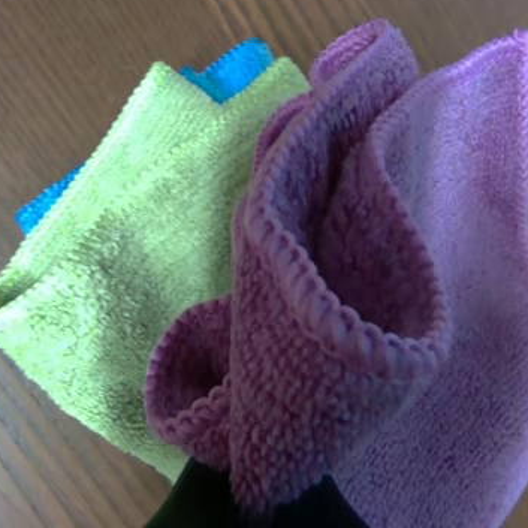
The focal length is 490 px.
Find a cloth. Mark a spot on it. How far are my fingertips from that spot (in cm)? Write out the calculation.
Where the fingertips would meet: at (241, 431), depth ~ 9.5 cm
Cloth: at (120, 259), depth ~ 14.0 cm
Forward = object depth - fingertip depth = 14.0 - 9.5 = 4.5 cm
Right of the fingertips ~ -3.5 cm
Down from the fingertips ~ -3.4 cm
Distance = sqrt(forward**2 + right**2 + down**2) = sqrt(4.5**2 + (-3.5)**2 + (-3.4)**2) = 6.6 cm
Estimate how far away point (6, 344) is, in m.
0.13
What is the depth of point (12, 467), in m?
0.18
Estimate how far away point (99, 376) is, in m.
0.14
